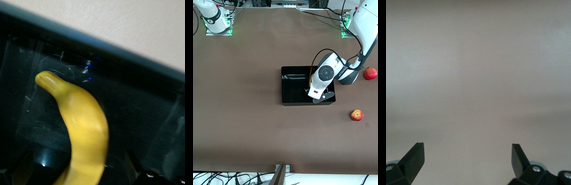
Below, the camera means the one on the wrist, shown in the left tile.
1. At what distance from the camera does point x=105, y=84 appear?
Close to 16 centimeters.
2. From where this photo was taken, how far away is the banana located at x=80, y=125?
The banana located at x=80, y=125 sits about 13 centimeters away.
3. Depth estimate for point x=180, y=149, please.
18 centimeters, roughly.
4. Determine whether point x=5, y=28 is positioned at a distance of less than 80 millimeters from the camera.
No
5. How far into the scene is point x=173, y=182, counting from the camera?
It's about 10 centimeters away.
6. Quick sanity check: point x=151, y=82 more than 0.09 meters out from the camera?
Yes
